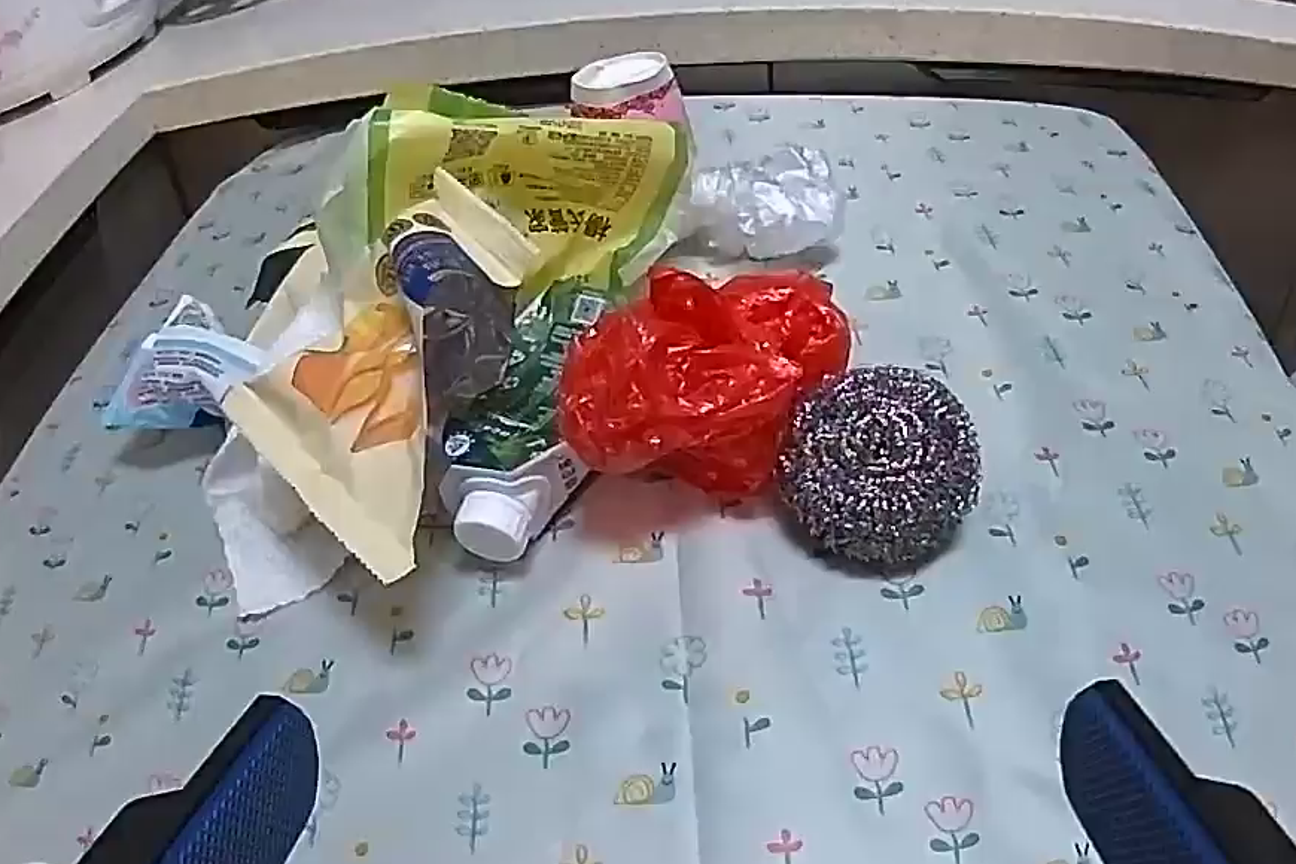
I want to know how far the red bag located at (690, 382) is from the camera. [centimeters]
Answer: around 31.3 cm
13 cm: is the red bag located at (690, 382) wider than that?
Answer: no
